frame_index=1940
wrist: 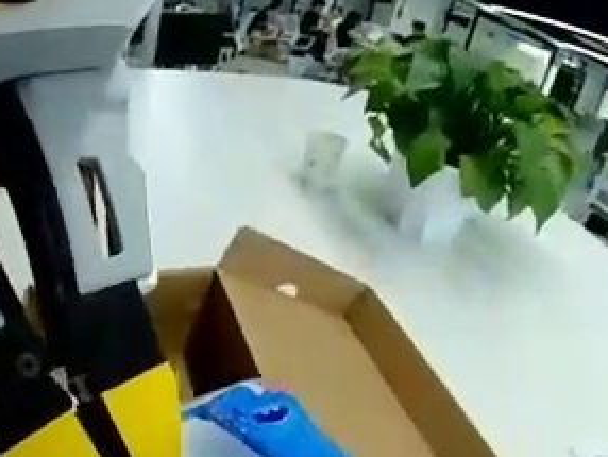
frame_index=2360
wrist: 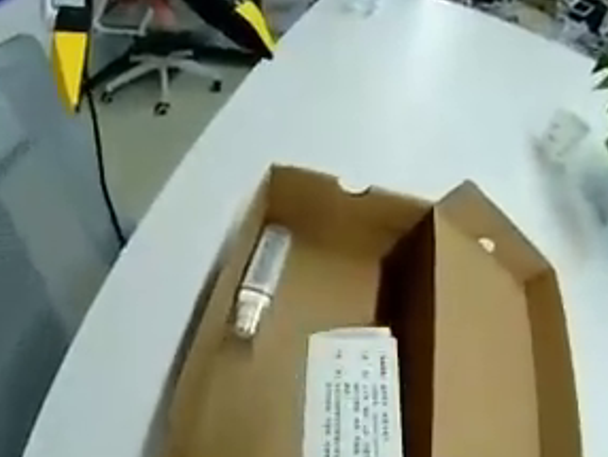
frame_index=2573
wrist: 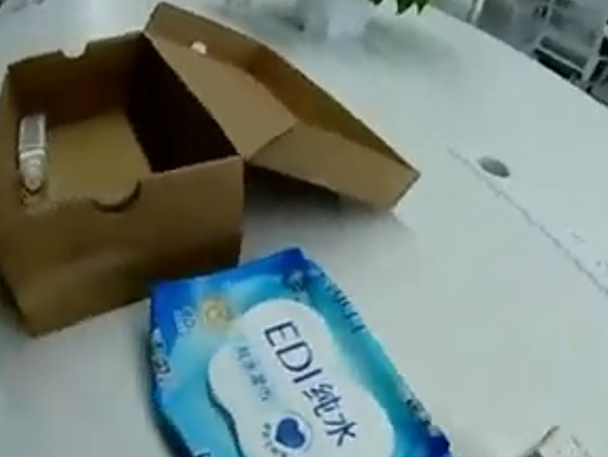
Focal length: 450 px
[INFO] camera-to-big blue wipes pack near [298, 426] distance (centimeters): 19.9
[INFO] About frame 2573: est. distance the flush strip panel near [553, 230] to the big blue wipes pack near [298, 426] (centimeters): 34.5
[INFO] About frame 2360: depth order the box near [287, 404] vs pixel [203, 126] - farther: pixel [203, 126]
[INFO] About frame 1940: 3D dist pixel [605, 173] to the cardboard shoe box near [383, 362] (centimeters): 319.1
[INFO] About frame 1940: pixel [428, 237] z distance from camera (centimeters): 67.0
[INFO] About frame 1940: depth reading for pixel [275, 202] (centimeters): 67.9
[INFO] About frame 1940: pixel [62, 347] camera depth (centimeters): 9.5
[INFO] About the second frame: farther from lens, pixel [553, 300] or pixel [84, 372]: pixel [553, 300]
